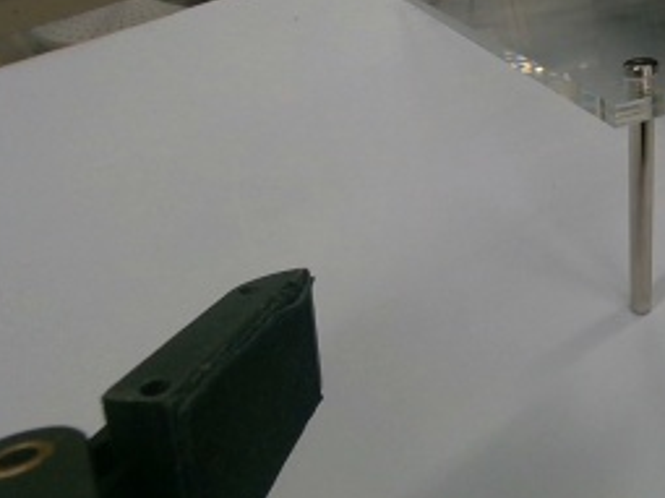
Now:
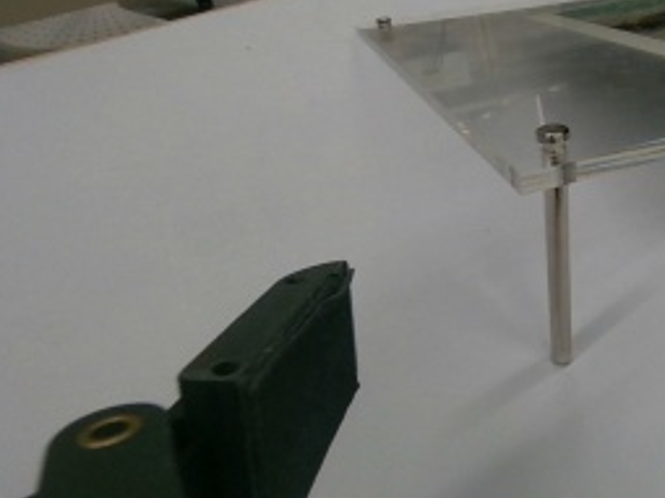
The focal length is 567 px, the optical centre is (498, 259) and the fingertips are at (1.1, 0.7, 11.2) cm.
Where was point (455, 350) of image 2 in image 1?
[527, 302]
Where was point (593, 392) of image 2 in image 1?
out of view
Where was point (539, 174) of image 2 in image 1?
[630, 106]
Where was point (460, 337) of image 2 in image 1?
[532, 289]
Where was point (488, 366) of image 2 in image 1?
[564, 317]
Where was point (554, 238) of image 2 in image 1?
[638, 178]
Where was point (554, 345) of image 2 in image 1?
[633, 293]
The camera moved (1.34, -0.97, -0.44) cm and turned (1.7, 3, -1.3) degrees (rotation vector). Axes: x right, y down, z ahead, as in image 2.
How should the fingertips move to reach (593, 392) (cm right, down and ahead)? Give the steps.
Match in image 1: out of view, so can't triangulate
Depth by eye ≈ 15.8 cm
Right of the camera = (x - centre x) * depth / focal length = (593 - 498) * 15.8 / 567 = 2.6 cm
Down from the camera = (y - centre y) * depth / focal length = (392 - 259) * 15.8 / 567 = 3.7 cm
Offset = (right, down, depth) - fingertips = (2.6, 3.7, 15.8) - (1.1, 0.7, 11.2) = (1.5, 3.0, 4.6) cm
Would closing now pinch that exact spot? no
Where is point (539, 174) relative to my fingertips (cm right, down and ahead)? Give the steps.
Match in image 1: (630, 106)
Lens distortion: small
Corrected for the turn = (630, 106) rotated by (-1.7, -3, 1.3) degrees = (601, 128)
Shift in x = 601 - 539 = 62 px
Pixels from centre = 601 - 498 = 103 px
Depth = (focal length * move right - pixels from centre * move ahead) / shift = (567 * 1.34 - 103 * (-0.44)) / 62 = (759.78 - (-45.32)) / 62 = 805.1 / 62 = 13.0 cm
Right of the camera = (x - centre x) * depth / focal length = (539 - 498) * 13.0 / 567 = 0.9 cm
Down from the camera = (y - centre y) * depth / focal length = (174 - 259) * 13.0 / 567 = -1.9 cm
Offset = (right, down, depth) - fingertips = (0.9, -1.9, 13.0) - (1.1, 0.7, 11.2) = (-0.2, -2.6, 1.8) cm
Would closing now pinch that exact spot? no
